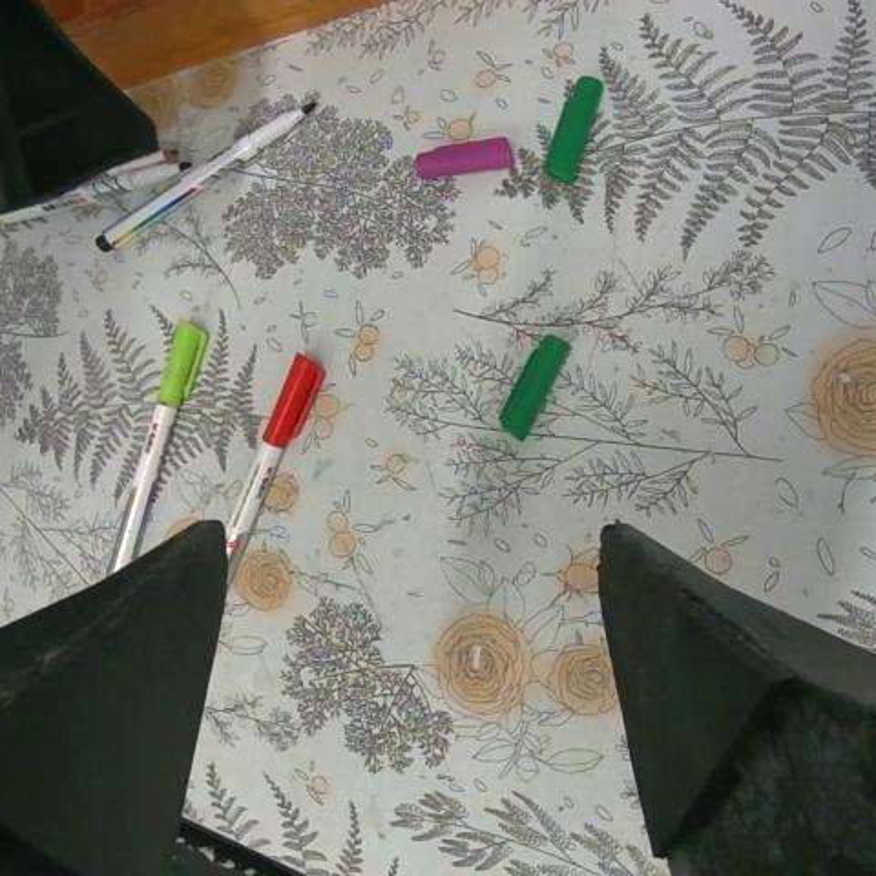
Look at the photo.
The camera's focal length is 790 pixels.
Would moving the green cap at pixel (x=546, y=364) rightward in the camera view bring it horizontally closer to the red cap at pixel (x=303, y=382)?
no
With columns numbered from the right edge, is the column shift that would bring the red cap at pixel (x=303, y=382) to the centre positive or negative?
negative
